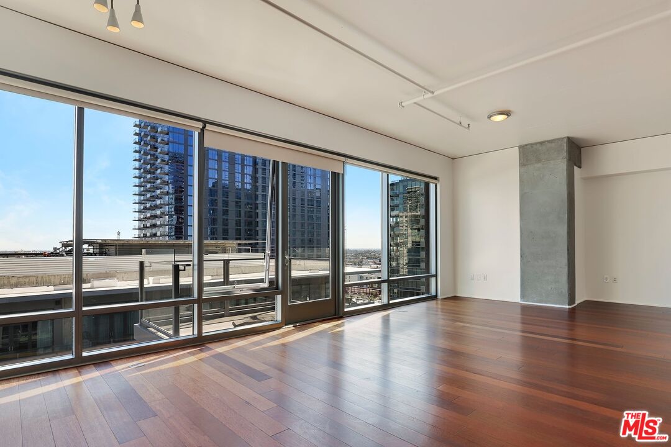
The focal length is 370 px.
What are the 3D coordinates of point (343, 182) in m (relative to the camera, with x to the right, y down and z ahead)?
(0.13, -0.62, 5.66)

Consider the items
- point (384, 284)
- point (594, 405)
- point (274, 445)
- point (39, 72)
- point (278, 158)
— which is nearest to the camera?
point (274, 445)

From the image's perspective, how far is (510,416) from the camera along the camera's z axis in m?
2.38

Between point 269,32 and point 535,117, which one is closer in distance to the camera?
point 269,32

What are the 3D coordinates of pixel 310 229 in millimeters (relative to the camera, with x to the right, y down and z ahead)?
(-354, 83, 5266)

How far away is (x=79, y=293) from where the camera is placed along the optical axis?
331 centimetres

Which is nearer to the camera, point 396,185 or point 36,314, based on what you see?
point 36,314

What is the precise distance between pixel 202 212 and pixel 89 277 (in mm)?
1224

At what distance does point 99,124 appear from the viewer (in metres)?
3.51

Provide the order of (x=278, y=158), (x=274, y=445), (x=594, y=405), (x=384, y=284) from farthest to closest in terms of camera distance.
(x=384, y=284), (x=278, y=158), (x=594, y=405), (x=274, y=445)

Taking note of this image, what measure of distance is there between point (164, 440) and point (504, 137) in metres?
6.34

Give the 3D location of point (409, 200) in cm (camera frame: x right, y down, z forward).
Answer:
(141, -44, 711)

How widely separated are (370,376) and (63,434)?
208 centimetres

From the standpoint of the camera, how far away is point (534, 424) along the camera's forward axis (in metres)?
2.28

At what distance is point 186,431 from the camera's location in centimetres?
220

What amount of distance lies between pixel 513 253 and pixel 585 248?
55.0 inches

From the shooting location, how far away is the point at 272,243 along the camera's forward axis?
4.88m

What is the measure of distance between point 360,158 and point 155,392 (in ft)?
13.8

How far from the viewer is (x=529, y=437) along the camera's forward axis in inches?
83.7

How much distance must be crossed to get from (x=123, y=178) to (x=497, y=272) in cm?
637

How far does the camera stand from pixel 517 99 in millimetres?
4711

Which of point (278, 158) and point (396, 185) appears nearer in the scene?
point (278, 158)

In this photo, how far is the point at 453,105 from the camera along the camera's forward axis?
4938mm
